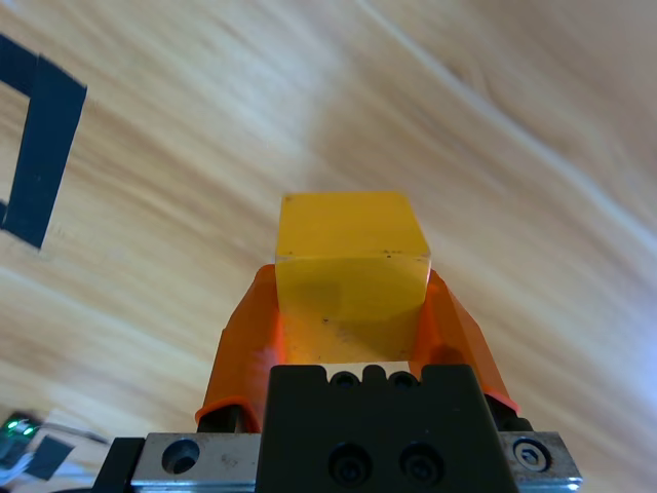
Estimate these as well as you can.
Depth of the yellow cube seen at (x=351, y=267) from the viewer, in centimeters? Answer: approximately 11.1 cm
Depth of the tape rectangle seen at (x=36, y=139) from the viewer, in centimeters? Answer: approximately 17.8 cm
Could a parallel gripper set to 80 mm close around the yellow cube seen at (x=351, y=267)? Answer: yes
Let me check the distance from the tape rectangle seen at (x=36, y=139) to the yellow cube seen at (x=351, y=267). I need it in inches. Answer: approximately 6.4 in
